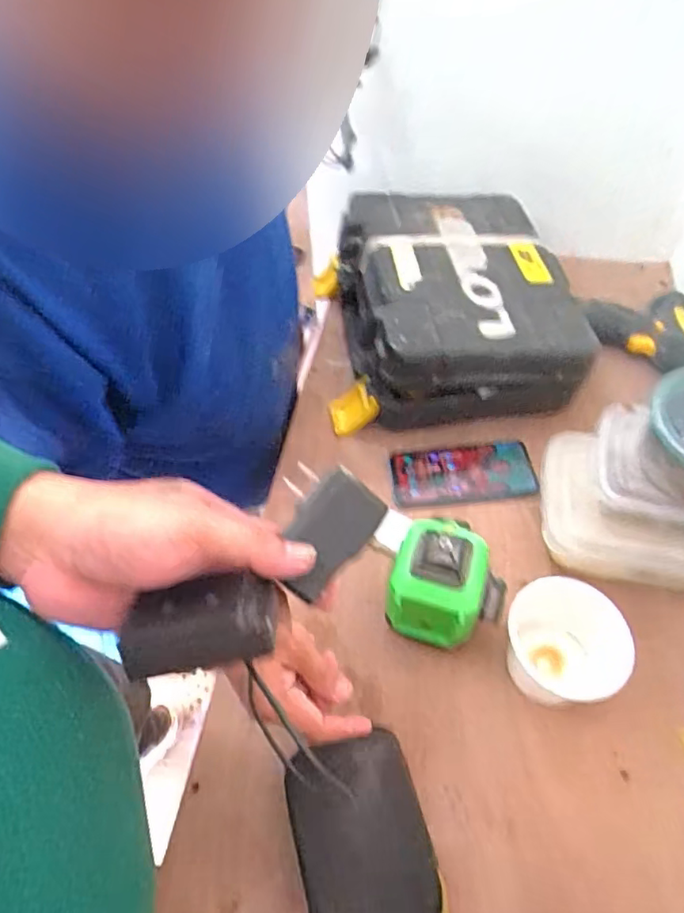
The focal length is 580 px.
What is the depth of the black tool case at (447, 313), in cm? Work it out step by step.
Edges: (345, 336), (596, 336)
Real span ≈ 32.1 cm
Apparent span = 596 − 345 = 251 px
Distance = focal length × real span ÷ apparent span = 580 × 32.1 ÷ 251 = 74.2 cm
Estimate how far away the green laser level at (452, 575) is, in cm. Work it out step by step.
Edges: (447, 518), (447, 650)
Real span ≈ 11.9 cm
Apparent span = 650 − 518 = 132 px
Distance = focal length × real span ÷ apparent span = 580 × 11.9 ÷ 132 = 52.3 cm
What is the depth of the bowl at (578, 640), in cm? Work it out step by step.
Edges: (507, 646), (634, 645)
Real span ≈ 11.1 cm
Apparent span = √((634 − 507)² + (646 − 645)²) = 127 px
Distance = focal length × real span ÷ apparent span = 580 × 11.1 ÷ 127 = 50.7 cm
